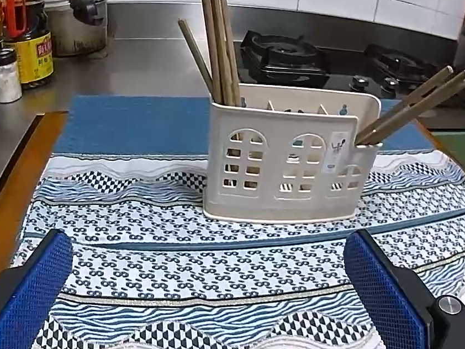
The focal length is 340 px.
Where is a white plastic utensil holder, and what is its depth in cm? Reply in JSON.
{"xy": [285, 159], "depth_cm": 34.0}
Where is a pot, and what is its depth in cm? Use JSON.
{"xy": [73, 8], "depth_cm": 75.9}
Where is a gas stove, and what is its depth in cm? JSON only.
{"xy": [304, 67], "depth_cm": 87.0}
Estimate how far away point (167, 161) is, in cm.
47.7
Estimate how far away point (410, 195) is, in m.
0.431
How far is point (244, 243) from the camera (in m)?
0.355
